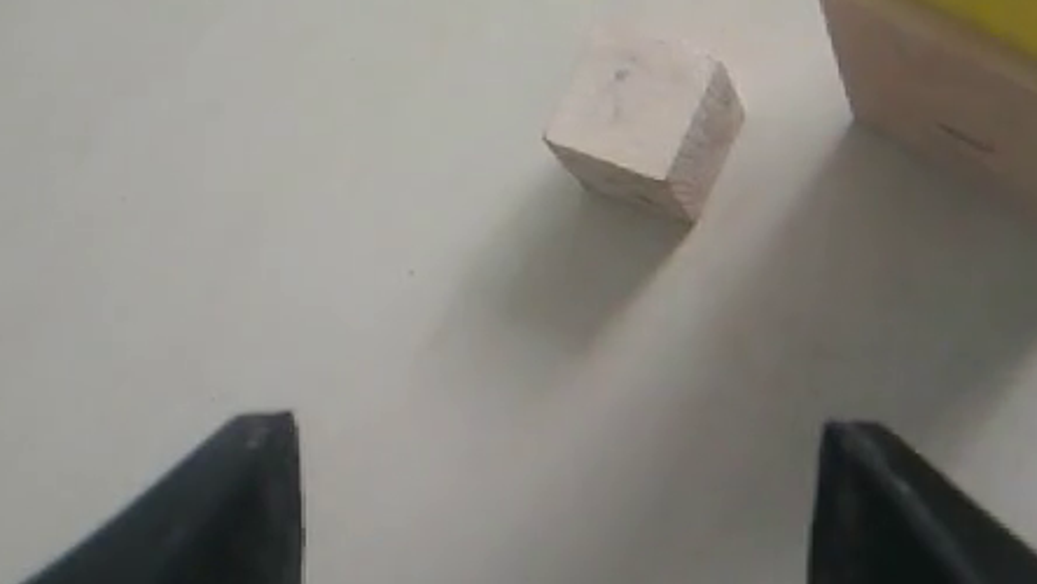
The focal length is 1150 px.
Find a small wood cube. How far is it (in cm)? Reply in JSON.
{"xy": [645, 124], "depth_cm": 31.5}
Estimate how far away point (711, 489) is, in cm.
31.3
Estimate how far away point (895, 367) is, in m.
0.308
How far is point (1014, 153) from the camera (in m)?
0.276
